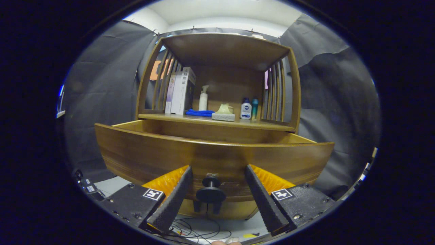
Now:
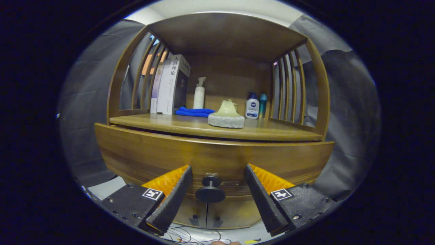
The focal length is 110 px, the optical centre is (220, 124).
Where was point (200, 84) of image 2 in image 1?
[204, 91]
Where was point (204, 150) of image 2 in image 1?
moved
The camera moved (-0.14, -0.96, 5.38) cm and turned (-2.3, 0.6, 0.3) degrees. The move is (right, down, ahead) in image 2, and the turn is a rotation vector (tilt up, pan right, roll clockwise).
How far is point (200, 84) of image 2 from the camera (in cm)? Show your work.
In image 1: (204, 91)
Lens distortion: too large to triangulate
Depth by eye ≈ 47.0 cm
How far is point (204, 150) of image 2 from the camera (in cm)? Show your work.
In image 1: it moved, so can't triangulate
Depth by eye ≈ 13.7 cm
